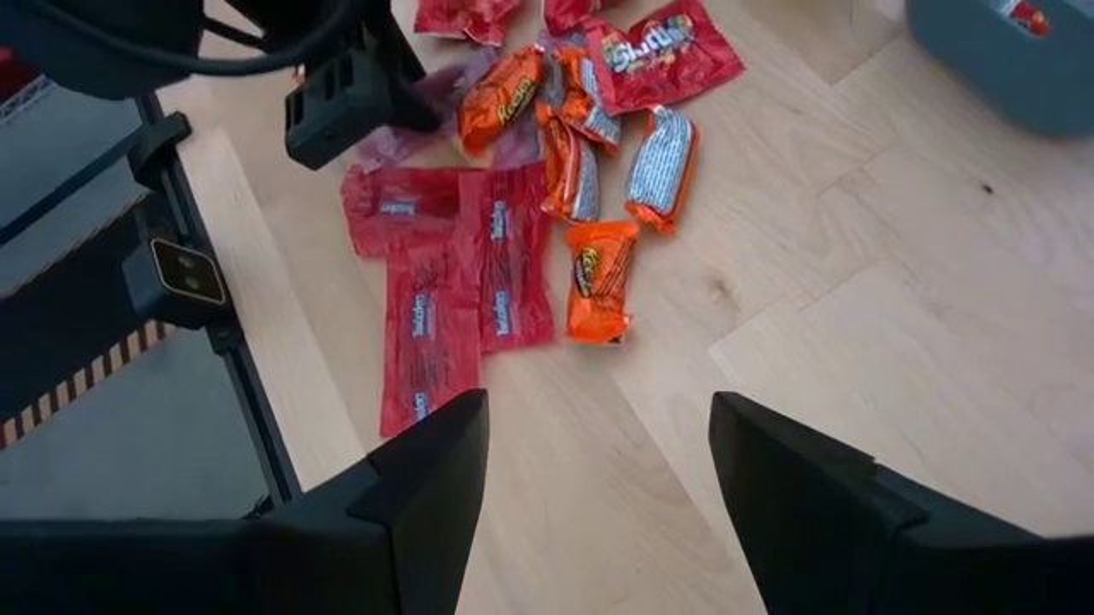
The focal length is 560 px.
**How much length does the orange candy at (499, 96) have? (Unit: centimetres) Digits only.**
7.2

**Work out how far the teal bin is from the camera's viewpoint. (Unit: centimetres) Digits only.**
23.2

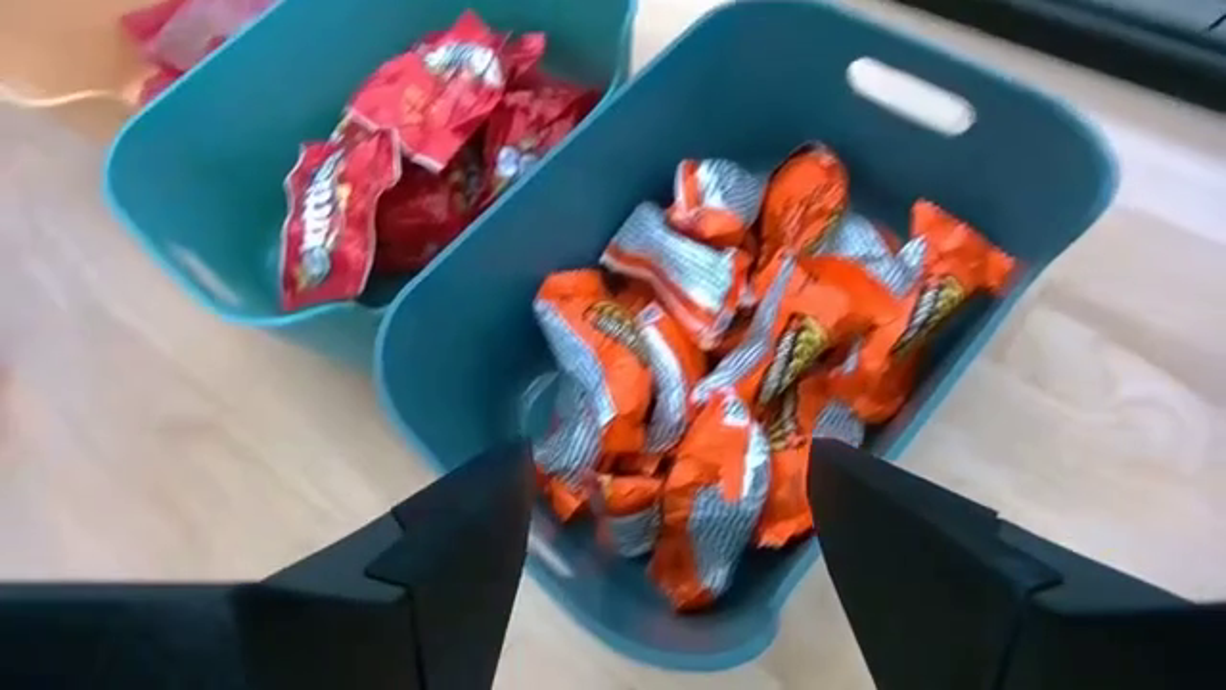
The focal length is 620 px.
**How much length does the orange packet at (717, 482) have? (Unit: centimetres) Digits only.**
7.0

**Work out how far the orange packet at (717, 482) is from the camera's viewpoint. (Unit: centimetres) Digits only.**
19.0

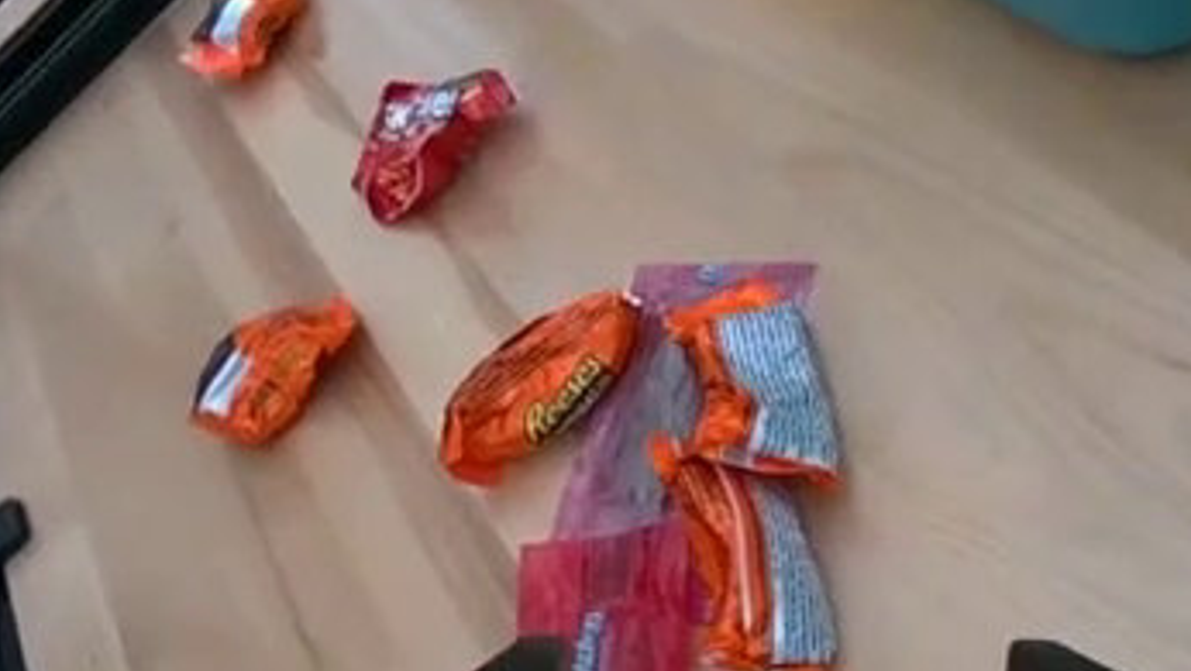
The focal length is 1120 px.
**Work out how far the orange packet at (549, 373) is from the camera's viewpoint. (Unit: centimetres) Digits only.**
33.8

